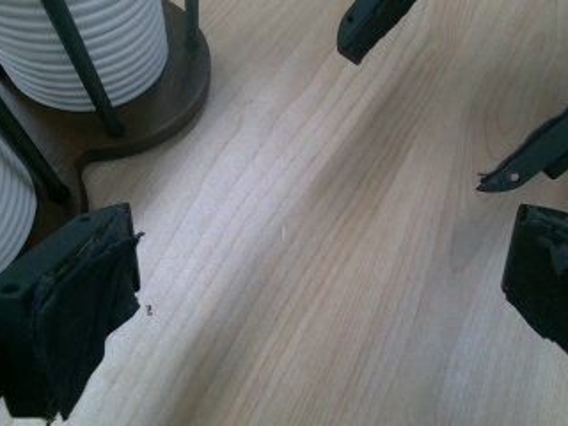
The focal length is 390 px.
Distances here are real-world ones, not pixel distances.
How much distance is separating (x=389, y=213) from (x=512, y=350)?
81mm

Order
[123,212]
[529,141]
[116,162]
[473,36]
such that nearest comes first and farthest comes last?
[123,212] < [529,141] < [116,162] < [473,36]

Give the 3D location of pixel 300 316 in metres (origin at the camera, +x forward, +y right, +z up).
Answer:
(0.164, 0.007, -0.044)

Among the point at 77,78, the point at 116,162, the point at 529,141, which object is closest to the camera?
the point at 529,141

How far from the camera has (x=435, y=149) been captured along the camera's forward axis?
212 millimetres

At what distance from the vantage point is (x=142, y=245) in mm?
166

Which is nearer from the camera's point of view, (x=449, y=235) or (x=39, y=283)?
(x=39, y=283)

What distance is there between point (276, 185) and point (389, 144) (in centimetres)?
6.8

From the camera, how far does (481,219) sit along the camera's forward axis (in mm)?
197

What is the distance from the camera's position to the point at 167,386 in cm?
14.5

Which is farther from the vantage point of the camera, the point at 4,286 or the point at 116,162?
the point at 116,162

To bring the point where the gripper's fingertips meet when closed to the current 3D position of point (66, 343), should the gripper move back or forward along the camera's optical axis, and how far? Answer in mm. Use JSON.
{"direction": "back", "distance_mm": 46}

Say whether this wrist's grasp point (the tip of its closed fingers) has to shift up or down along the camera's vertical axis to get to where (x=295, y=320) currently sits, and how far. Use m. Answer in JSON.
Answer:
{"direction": "down", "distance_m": 0.043}

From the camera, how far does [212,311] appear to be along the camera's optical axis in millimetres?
159

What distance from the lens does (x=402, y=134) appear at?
0.213 m

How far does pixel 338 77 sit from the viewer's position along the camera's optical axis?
22.3 centimetres

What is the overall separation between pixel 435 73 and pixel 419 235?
0.111 metres

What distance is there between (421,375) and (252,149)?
0.128 metres

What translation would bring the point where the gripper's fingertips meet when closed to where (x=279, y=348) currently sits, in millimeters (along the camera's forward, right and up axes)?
(45, -11, -53)

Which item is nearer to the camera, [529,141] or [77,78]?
[529,141]

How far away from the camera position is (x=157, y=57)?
0.597 ft

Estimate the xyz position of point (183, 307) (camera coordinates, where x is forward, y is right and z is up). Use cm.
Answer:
(15.8, -4.1, -3.9)

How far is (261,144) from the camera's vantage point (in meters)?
0.197

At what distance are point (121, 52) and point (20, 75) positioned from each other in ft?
0.144

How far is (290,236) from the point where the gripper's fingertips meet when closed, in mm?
67

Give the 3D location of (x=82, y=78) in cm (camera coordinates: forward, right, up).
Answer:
(14.0, -7.4, 4.9)

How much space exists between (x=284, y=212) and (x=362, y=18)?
87 millimetres
